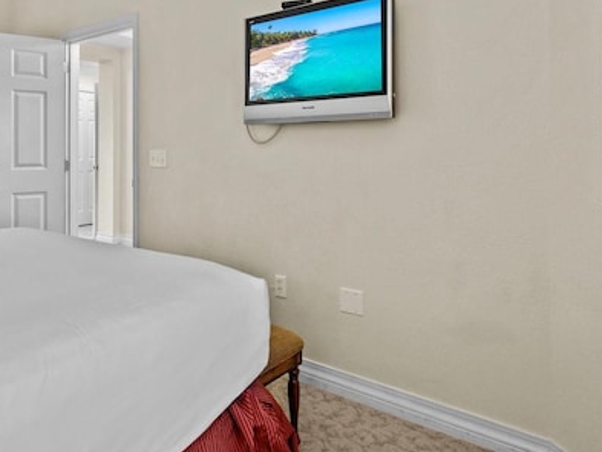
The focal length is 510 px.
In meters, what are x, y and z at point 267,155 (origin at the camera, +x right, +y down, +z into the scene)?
(-0.19, -0.38, 2.69)

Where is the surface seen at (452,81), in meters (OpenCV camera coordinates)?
(0.61, -0.60, 2.13)

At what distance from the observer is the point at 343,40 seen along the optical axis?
7.51 ft

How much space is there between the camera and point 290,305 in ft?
8.83

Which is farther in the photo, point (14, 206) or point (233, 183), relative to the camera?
point (14, 206)

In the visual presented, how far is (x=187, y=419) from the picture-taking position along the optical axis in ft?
4.02

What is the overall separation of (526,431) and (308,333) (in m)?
0.99

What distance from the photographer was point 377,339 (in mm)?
2450

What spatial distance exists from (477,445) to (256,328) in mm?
1199

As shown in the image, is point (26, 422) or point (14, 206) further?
point (14, 206)

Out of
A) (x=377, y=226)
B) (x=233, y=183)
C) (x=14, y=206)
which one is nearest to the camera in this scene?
(x=377, y=226)

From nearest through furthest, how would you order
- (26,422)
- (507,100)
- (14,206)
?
(26,422), (507,100), (14,206)

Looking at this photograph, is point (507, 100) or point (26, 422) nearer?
point (26, 422)

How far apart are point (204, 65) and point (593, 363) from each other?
90.0 inches

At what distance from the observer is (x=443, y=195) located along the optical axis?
7.26 ft

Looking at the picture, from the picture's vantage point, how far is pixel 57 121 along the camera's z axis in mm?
3776

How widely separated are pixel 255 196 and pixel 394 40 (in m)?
1.07

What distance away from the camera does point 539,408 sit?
82.1 inches

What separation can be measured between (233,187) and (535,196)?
1499 millimetres

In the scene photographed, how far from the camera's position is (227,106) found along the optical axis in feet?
9.18

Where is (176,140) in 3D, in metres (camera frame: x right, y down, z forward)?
(-0.78, -0.53, 3.05)

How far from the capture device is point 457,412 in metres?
2.27

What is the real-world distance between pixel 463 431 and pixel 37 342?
5.95ft
